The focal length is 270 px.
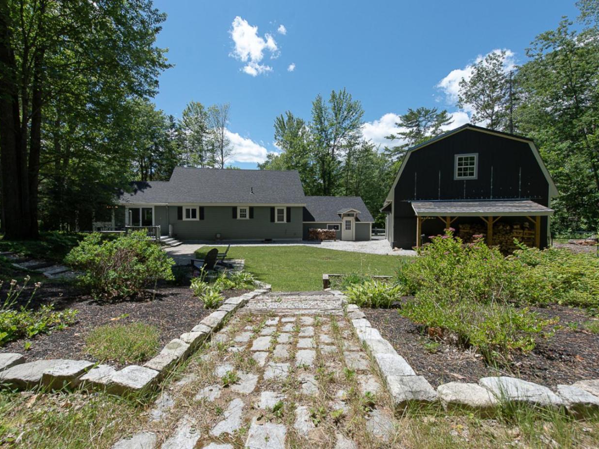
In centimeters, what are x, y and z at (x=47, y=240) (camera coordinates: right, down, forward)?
(-947, 61, 954)

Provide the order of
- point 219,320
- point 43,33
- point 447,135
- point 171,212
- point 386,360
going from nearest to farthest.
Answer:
point 386,360 < point 219,320 < point 43,33 < point 447,135 < point 171,212

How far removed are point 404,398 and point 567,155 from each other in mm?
26923

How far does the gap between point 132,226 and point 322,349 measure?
19.0 metres

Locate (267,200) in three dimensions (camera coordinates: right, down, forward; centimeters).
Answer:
(-259, -190, 2110)

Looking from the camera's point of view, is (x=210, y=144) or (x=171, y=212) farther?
(x=210, y=144)

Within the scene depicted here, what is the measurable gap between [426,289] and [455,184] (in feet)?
45.0

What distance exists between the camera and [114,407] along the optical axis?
76.4 inches

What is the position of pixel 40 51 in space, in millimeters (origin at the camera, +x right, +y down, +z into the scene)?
(-9474, -6310, 9275)

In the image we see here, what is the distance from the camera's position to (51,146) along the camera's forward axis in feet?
46.5

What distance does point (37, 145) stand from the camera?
10.6 metres

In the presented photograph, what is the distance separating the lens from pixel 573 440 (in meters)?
1.73

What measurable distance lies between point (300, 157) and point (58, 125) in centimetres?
2382

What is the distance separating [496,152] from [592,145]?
9.72 metres

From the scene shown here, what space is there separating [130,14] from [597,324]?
15.4m

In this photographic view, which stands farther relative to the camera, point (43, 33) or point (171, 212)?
point (171, 212)

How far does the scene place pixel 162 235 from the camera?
65.9ft

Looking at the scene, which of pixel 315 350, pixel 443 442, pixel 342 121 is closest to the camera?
pixel 443 442

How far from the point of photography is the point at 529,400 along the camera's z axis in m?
1.99

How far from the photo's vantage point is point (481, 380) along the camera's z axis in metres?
2.19

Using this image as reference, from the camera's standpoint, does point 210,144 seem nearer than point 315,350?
No

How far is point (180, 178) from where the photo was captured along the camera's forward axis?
72.7 feet

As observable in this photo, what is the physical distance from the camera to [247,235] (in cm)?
2111
